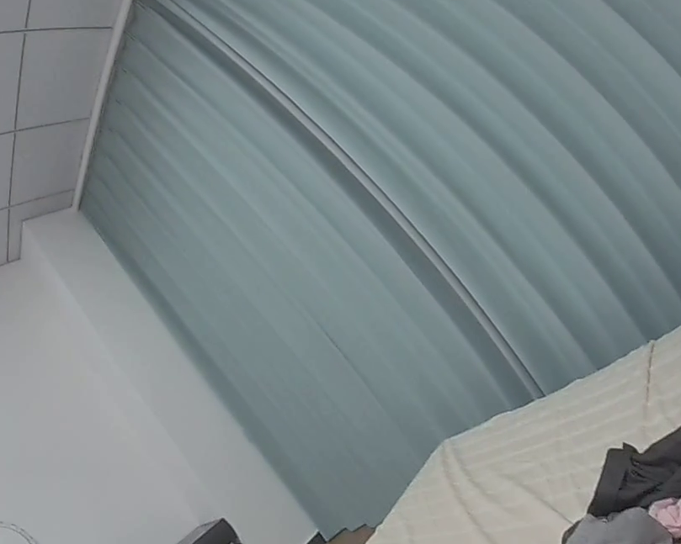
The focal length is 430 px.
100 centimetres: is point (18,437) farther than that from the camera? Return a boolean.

true

